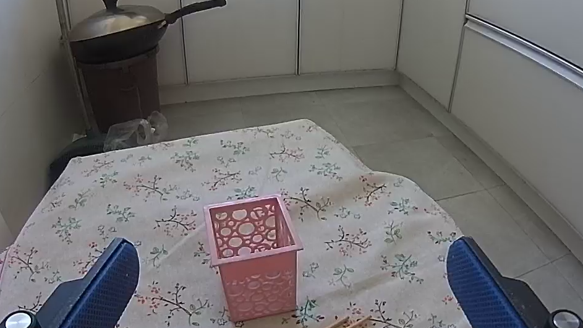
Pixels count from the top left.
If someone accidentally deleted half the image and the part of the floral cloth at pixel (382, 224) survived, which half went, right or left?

left

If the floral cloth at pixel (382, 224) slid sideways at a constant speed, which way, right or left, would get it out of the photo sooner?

right

